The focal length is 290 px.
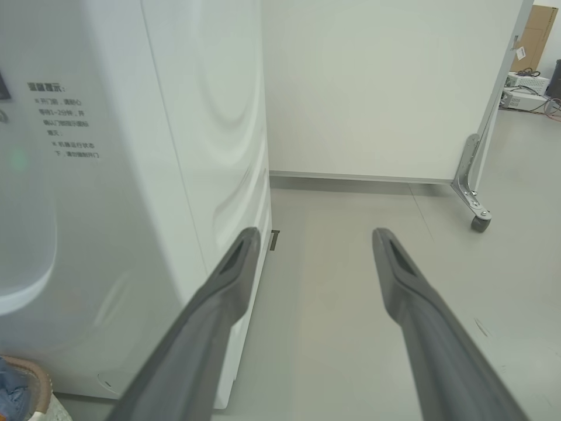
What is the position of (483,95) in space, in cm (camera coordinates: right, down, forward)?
(52.9, -30.2, 71.5)

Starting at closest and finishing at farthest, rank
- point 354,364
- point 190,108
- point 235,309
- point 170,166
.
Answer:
point 235,309 → point 170,166 → point 190,108 → point 354,364

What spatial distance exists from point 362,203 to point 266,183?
367mm

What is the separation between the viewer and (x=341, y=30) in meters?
0.680

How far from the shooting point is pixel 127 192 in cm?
20.2

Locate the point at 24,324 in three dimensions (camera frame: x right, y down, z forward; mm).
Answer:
(-273, 121, 307)

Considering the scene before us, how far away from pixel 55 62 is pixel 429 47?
2.510ft

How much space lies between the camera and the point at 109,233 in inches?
8.78

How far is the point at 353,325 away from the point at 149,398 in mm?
540

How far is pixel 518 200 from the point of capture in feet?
2.918

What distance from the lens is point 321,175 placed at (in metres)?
0.892

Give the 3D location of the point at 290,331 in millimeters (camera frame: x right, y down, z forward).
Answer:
(19, 230, 530)

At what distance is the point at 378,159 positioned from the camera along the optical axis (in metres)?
0.841

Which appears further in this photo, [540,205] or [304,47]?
[540,205]

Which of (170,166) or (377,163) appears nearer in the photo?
(170,166)

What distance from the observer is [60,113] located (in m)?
0.178

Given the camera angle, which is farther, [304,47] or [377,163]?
[377,163]

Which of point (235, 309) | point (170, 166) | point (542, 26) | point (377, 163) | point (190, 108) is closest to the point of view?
point (235, 309)

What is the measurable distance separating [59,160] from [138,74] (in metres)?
0.075

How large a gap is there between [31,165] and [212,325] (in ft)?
0.752

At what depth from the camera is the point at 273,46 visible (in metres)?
0.717

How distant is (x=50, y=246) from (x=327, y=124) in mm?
694

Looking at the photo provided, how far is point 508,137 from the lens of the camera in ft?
4.566
